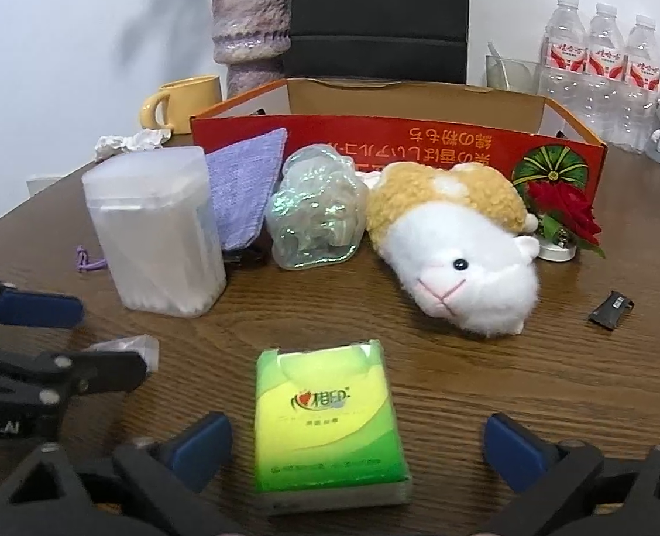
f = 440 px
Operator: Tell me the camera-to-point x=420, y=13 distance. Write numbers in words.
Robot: five hundred four millimetres
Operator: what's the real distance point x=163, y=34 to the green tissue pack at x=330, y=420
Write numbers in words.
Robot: eight hundred eighty-five millimetres
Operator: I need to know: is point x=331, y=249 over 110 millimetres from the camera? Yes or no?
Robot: yes
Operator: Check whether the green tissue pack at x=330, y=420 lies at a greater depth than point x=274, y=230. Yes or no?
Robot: no
